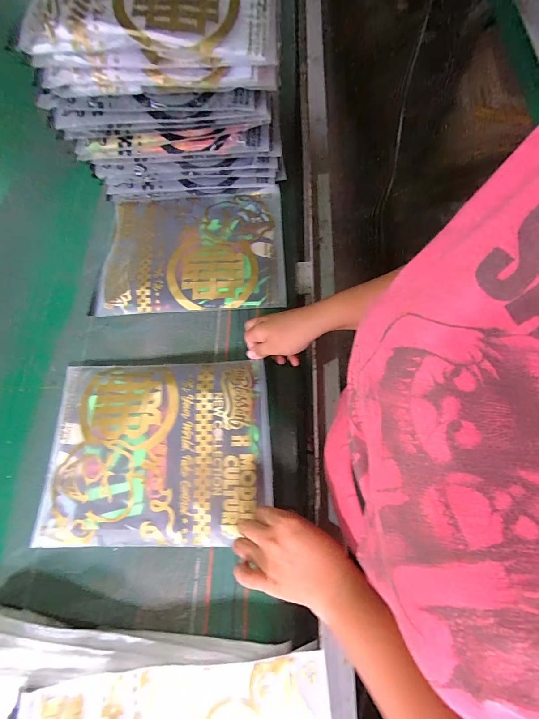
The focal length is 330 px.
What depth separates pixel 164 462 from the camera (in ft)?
1.435

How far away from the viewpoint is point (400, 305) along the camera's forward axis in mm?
229

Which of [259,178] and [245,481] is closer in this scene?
[245,481]

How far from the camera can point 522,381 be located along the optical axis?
163 mm

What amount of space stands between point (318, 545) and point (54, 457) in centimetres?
38.0

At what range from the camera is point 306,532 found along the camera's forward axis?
337 millimetres

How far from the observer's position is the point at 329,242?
0.567 metres

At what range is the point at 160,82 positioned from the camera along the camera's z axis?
0.436 metres

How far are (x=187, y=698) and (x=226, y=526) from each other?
157 millimetres

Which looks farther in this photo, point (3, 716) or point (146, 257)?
point (146, 257)

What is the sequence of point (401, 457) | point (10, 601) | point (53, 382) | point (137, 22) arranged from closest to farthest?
point (401, 457) → point (137, 22) → point (10, 601) → point (53, 382)

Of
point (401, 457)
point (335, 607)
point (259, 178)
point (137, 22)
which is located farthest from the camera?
point (259, 178)

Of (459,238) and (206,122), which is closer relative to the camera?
(459,238)

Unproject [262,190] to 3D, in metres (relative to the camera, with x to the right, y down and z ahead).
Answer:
(-0.014, -0.310, 0.598)

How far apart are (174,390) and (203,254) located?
236 mm

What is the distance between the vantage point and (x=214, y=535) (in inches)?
15.95

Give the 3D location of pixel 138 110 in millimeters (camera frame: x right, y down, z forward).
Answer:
(-188, -356, 468)

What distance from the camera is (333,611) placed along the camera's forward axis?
0.307 metres

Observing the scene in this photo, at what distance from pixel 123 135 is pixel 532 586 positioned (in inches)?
26.19

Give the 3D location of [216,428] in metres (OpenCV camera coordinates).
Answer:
(-0.070, 0.092, 0.433)

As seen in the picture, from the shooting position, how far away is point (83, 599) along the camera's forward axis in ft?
1.338

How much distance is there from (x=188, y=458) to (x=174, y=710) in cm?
24.6

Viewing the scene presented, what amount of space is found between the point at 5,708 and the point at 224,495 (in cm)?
29.1
